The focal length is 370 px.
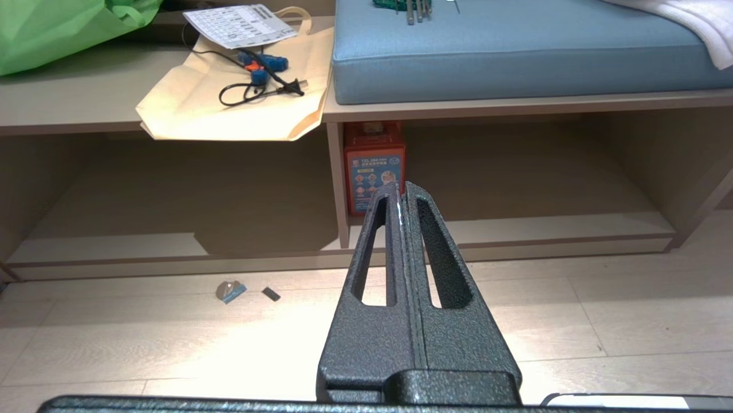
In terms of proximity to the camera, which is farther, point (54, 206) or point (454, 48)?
point (54, 206)

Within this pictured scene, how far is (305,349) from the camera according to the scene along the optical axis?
0.77 metres

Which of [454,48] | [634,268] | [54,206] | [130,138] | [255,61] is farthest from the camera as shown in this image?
[130,138]

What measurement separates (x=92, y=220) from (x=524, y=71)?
1046 millimetres

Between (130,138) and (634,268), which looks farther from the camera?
(130,138)

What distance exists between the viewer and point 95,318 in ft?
2.68

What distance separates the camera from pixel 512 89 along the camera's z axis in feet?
2.06

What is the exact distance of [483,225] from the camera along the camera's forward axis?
35.52 inches

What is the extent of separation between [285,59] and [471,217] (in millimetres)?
556

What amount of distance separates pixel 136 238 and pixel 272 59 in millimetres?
552

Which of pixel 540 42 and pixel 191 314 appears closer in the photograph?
pixel 540 42

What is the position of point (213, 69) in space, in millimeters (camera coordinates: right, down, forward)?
(-306, -275, 727)

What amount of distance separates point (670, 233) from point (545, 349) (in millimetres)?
437

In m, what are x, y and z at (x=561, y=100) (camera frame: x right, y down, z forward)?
(0.329, -0.186, 0.635)

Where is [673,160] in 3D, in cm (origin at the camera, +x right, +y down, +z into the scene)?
(72.0, -11.5, 87.4)

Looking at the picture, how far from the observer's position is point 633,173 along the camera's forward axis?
100.4 centimetres

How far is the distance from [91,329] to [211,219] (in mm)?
342

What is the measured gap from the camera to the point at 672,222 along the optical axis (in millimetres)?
884

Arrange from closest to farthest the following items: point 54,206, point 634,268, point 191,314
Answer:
point 191,314, point 634,268, point 54,206

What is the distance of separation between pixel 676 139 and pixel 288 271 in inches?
37.95

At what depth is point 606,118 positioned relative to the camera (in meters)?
1.09

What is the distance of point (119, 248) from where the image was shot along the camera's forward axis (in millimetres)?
877

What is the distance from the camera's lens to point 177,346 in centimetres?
77.0
